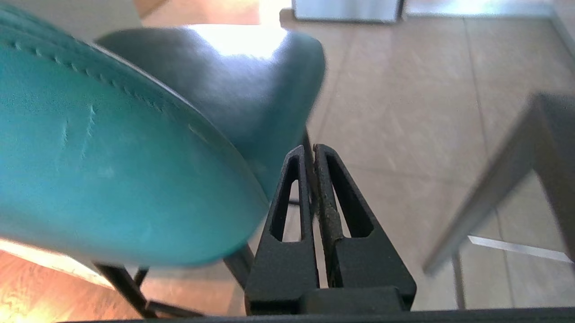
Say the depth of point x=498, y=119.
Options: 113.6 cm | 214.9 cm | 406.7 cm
113.6 cm
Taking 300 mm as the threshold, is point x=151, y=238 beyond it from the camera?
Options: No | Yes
No
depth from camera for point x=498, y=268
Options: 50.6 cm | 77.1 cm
77.1 cm
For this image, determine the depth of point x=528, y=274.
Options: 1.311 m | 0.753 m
0.753 m
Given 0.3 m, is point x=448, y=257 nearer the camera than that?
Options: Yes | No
No
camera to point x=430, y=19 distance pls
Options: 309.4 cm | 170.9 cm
170.9 cm
